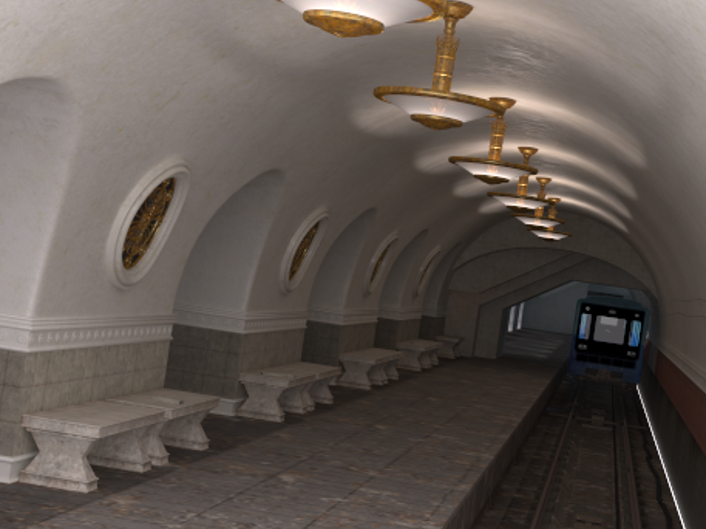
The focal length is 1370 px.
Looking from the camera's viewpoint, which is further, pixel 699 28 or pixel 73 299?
pixel 73 299

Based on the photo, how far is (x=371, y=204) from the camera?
20276mm

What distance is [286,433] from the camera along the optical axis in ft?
50.2

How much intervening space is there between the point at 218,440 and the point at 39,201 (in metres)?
4.55

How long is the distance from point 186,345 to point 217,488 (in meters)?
5.26

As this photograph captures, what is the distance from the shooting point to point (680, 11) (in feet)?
23.5

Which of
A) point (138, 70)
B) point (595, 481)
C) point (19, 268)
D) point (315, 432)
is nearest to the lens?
point (138, 70)

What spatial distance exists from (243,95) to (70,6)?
365 cm

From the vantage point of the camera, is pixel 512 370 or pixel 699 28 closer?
pixel 699 28

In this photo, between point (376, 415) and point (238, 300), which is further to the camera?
point (376, 415)

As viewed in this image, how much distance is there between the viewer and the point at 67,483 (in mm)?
10391

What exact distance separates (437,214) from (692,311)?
22.4ft

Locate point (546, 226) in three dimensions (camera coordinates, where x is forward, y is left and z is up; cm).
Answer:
(2448, -347, 68)

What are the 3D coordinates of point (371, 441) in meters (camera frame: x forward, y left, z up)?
(15.60, -0.21, -2.01)

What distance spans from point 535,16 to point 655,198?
774cm

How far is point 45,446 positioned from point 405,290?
18.1 meters

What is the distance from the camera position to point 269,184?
50.9 feet

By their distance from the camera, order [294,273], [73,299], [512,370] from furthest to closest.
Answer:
[512,370] → [294,273] → [73,299]

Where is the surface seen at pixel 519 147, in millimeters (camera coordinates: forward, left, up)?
(19811, -2426, 1698)

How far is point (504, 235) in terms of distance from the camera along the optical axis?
34251 millimetres

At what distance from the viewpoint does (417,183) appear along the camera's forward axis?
21361 mm

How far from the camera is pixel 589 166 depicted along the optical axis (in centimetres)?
1988

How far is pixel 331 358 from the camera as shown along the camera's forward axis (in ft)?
72.8
